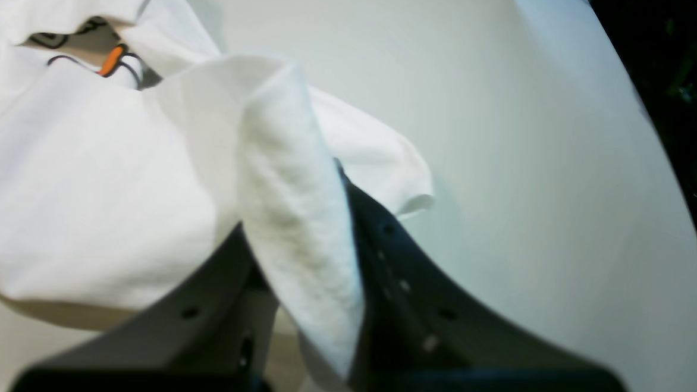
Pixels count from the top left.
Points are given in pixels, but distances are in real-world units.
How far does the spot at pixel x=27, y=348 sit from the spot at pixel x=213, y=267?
Straight-line distance, the spot at pixel x=213, y=267 to the spot at pixel x=27, y=348: 11.8 cm.
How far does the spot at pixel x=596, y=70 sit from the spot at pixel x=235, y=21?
Straight-line distance, the spot at pixel x=235, y=21 to the spot at pixel x=596, y=70: 48.3 cm.
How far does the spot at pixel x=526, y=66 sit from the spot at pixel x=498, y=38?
Straight-line distance, the spot at pixel x=498, y=38 to the spot at pixel x=526, y=66: 5.0 cm.
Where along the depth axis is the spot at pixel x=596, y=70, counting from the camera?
In camera coordinates, the spot at pixel x=596, y=70 has a depth of 46.2 cm.
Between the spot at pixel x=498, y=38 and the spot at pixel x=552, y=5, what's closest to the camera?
Between the spot at pixel x=498, y=38 and the spot at pixel x=552, y=5, the one more in the foreground is the spot at pixel x=498, y=38.
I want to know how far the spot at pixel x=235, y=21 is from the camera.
The spot at pixel x=235, y=21 is at a depth of 25.0 cm.
